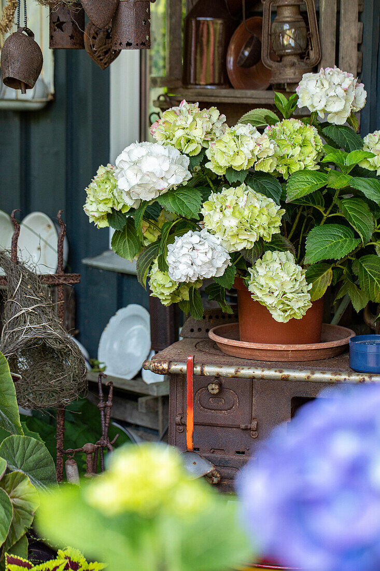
The white ceramic plate at <125, 342> sits 11.2 ft from the camera.
The terracotta saucer at <282, 352> is at a depth of 6.7 ft.
The distance between the lens and the point at <206, 150> is 6.6 ft.
